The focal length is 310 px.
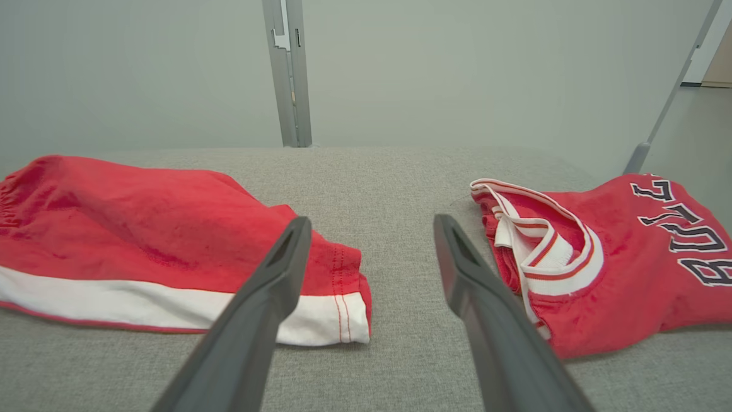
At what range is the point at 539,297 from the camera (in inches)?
7.85

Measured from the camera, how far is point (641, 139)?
0.85 metres

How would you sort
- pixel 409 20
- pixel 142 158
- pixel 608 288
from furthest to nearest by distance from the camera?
1. pixel 409 20
2. pixel 142 158
3. pixel 608 288

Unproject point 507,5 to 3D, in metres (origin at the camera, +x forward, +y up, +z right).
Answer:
(0.647, 0.425, 0.302)

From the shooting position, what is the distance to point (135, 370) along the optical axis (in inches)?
7.11

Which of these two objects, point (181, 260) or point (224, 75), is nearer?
point (181, 260)

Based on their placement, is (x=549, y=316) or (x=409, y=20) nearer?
(x=549, y=316)

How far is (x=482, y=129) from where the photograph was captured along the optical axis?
793 millimetres

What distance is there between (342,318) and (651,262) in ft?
0.73

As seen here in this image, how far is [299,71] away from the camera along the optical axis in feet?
2.25

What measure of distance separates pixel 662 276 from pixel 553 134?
2.326ft

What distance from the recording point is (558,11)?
65.8cm

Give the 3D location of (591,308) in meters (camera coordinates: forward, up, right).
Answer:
(0.197, -0.065, 0.143)

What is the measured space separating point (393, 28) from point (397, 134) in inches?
9.41

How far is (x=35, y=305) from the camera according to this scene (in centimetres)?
19.5

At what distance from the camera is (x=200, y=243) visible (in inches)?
8.41

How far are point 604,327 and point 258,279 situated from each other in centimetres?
21.2

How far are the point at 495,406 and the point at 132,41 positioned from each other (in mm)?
844

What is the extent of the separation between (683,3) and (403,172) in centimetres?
83.2

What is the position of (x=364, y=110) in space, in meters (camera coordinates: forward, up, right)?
(0.749, 0.231, -0.003)

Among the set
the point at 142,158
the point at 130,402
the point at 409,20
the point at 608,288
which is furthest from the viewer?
the point at 409,20

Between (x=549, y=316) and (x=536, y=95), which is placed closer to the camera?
(x=549, y=316)

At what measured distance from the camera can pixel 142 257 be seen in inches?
8.70
